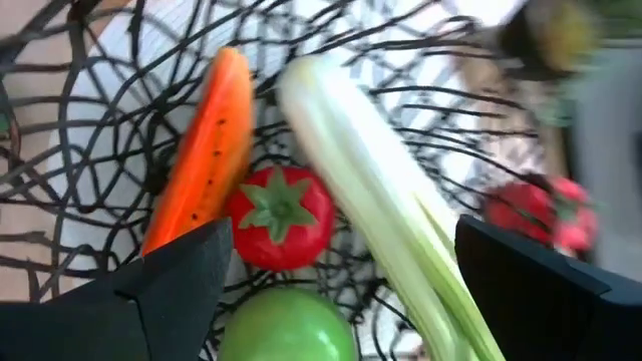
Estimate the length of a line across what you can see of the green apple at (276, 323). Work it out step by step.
Real span ≈ 7.2 cm
Endpoints: (226, 323), (348, 323)
Span in pixels = 348 − 226 = 122 px
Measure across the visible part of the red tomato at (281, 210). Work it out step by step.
Real span ≈ 6.0 cm
Endpoints: (281, 166), (281, 270)
Span in pixels = 270 − 166 = 104 px
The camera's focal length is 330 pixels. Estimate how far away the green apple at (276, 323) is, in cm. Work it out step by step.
Distance from the camera = focal length × real span ÷ span in pixels = 330 × 7.2 ÷ 122 = 19.5 cm
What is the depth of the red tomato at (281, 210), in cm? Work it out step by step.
Distance from the camera = focal length × real span ÷ span in pixels = 330 × 6.0 ÷ 104 = 19.0 cm
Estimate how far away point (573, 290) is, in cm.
6.3
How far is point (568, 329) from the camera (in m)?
0.065
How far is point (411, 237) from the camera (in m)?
0.178
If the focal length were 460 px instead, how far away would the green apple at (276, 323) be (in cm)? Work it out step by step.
Distance from the camera = focal length × real span ÷ span in pixels = 460 × 7.2 ÷ 122 = 27.1 cm
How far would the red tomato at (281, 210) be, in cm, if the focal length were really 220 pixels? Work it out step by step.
Distance from the camera = focal length × real span ÷ span in pixels = 220 × 6.0 ÷ 104 = 12.7 cm
